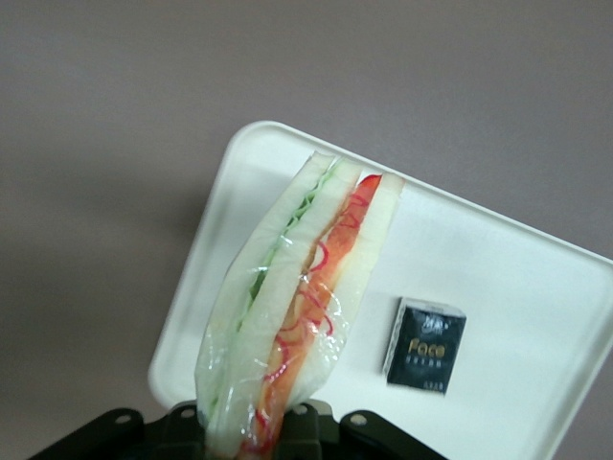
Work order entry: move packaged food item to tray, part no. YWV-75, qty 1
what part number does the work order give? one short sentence The part number is YWV-75.
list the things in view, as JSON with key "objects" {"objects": ["wrapped sandwich", "white tray", "small dark box with white sides", "black gripper fingers", "grey surface"]}
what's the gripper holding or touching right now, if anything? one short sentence The gripper appears to be holding the lower end of a sandwich in clear plastic wrap.
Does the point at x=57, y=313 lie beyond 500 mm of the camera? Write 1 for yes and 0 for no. 0
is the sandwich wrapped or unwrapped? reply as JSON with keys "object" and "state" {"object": "sandwich", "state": "wrapped"}
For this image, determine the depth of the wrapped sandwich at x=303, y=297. 119 mm
